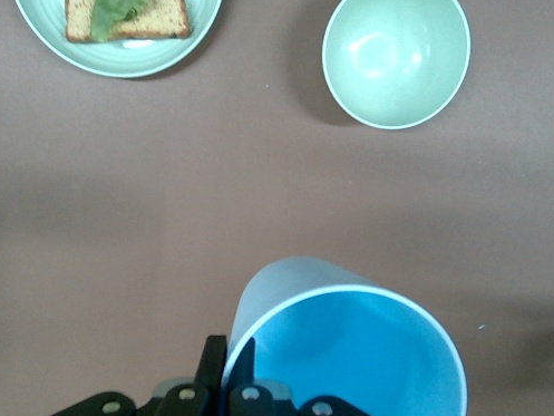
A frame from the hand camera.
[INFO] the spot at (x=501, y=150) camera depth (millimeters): 481
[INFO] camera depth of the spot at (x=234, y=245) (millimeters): 481
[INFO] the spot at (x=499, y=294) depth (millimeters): 523
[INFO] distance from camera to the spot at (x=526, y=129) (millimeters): 479
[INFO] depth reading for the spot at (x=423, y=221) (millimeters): 493
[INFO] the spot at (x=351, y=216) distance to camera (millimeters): 484
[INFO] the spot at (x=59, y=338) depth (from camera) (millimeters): 489
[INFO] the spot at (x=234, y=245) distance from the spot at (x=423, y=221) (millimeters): 213
